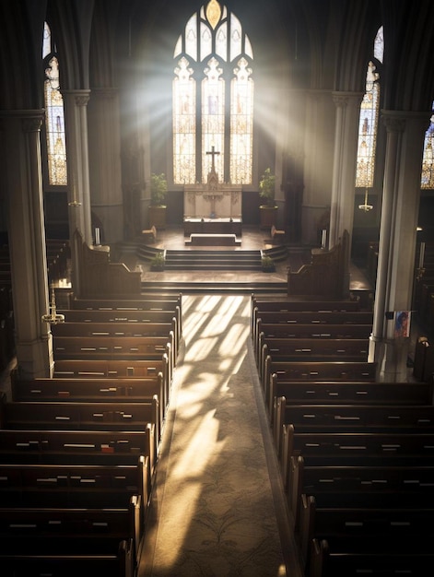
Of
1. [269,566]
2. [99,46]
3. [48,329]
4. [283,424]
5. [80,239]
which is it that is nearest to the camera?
[269,566]

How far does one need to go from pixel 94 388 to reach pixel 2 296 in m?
6.55

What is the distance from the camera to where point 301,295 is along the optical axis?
20516 mm

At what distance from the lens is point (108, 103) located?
2567 cm

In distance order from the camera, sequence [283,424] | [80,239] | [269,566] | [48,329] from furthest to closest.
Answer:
[80,239]
[48,329]
[283,424]
[269,566]

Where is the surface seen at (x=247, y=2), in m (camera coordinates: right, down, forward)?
(1.15, -10.79, 27.95)

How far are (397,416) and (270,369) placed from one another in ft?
9.20

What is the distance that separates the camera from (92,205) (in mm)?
26234

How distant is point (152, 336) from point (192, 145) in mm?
15634

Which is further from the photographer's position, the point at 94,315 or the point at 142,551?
the point at 94,315

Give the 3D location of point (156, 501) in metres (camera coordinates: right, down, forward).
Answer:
(-0.90, 3.15, 10.95)

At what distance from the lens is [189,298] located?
856 inches

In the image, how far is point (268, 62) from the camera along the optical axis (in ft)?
93.6

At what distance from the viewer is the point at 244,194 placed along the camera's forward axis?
30.0 m

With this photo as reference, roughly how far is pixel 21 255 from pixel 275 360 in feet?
17.7

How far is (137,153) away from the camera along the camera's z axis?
1059 inches

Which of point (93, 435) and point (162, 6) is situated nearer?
point (93, 435)

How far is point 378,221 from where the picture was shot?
28.1 m

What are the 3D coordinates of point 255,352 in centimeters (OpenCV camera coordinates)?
(88, 146, 1684)

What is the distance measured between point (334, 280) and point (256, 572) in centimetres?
1193

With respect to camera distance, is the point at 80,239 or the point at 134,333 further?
the point at 80,239

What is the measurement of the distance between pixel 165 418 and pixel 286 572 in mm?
4897

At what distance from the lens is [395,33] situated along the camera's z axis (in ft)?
46.1
